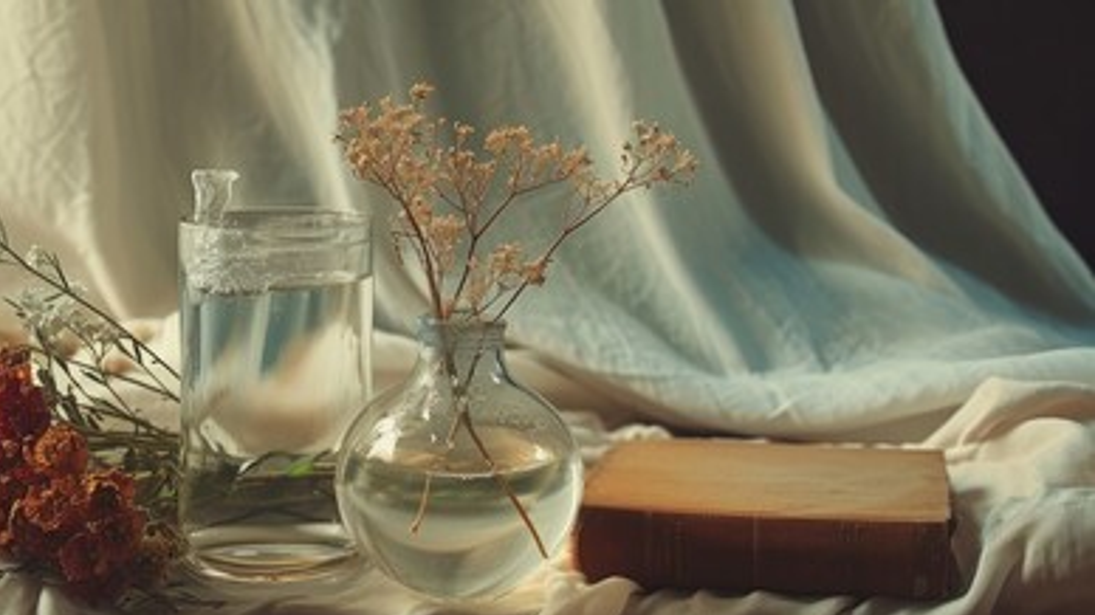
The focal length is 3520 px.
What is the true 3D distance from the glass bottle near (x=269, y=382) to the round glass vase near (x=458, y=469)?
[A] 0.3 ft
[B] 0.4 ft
[B] 0.4 ft
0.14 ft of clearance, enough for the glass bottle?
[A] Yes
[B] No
[B] No
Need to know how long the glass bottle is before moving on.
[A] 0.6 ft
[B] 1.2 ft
[A] 0.6 ft
